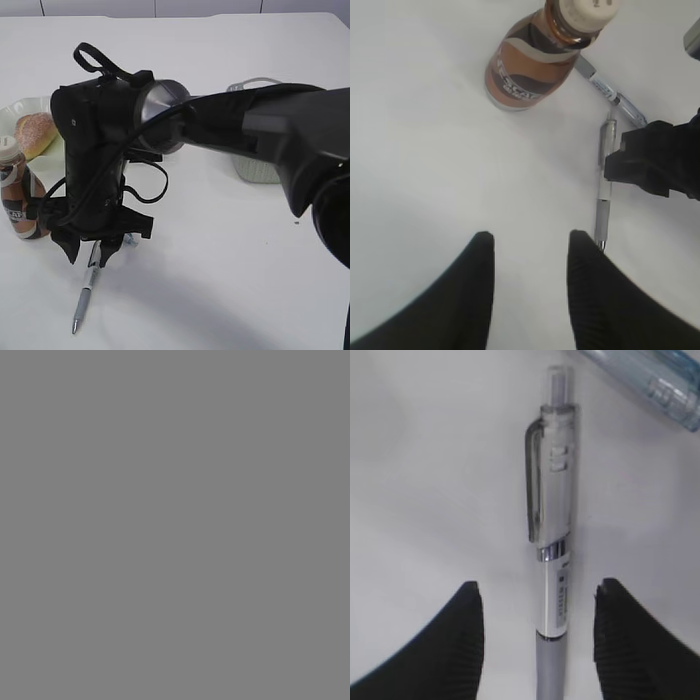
Input: What's the range from the camera to point 670,618, in millimeters? Number only.
Output: 154
Input: Of point 462,362 and point 382,497, is the latter farther from the camera?
Output: Yep.
Input: What's the distance from my viewpoint to point 373,661, in millimeters? Number only.
Output: 202
Input: In three-dimensional space, how far apart are point 560,417 and point 382,497, in millimeters? Number only.
Output: 77
Input: What is the distance between point 670,618 and point 462,362, measured point to point, in millimeters? Number only.
Output: 117
Input: What is the distance between point 521,470 and point 417,409, measured point to point, in millimeters? Number only.
Output: 41
Input: At what distance from the camera does point 417,409 appear, in millimeters? Number only.
Output: 140
Input: Are the camera and point 521,470 separated by more than 200 mm?
Output: Nope.
